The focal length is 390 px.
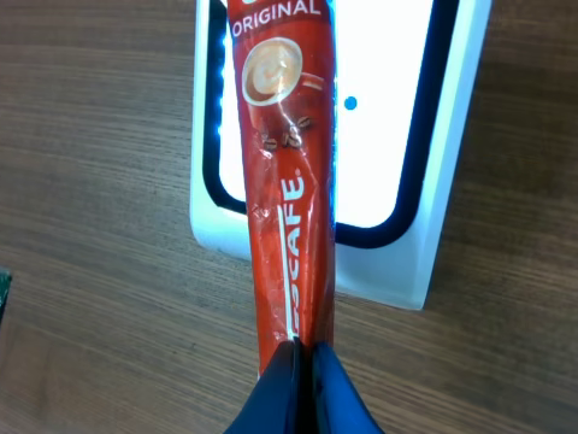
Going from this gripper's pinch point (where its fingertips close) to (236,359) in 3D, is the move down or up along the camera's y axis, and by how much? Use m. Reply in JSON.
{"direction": "down", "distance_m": 0.038}

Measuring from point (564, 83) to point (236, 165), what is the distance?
0.470 ft

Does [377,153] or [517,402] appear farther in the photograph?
[517,402]

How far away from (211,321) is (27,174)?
168 millimetres

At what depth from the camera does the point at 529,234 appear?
0.159 m

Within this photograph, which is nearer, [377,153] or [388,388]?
[377,153]

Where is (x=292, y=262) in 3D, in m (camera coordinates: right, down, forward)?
(0.001, 0.011, 0.092)

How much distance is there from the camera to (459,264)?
16.8cm

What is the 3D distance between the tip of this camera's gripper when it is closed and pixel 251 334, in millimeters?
110

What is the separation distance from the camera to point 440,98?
3.99 inches

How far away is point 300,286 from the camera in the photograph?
0.090 m

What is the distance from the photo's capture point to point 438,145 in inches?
4.09

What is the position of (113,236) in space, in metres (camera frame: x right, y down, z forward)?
(-0.103, 0.012, 0.235)

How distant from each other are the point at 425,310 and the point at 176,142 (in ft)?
0.527

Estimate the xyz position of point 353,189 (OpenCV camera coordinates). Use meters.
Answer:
(0.019, -0.008, 0.115)

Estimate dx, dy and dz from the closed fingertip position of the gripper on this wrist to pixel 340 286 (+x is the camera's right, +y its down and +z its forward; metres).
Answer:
(0.013, -0.012, 0.030)

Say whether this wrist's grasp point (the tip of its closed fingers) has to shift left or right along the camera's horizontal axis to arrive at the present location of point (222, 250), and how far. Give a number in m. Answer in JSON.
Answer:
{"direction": "left", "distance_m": 0.028}

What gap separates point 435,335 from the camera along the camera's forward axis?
168 mm

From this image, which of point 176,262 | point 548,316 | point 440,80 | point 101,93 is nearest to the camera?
point 440,80

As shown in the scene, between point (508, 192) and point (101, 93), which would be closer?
point (508, 192)

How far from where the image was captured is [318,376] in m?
0.073

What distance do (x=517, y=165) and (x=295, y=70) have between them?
4.77 inches

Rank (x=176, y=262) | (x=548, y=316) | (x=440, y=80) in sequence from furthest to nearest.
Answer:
1. (x=176, y=262)
2. (x=548, y=316)
3. (x=440, y=80)

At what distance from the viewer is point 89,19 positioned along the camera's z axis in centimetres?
26.0

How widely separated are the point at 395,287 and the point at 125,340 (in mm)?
173

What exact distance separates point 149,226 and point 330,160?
163 millimetres

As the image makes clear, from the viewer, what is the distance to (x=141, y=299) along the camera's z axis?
8.83 inches
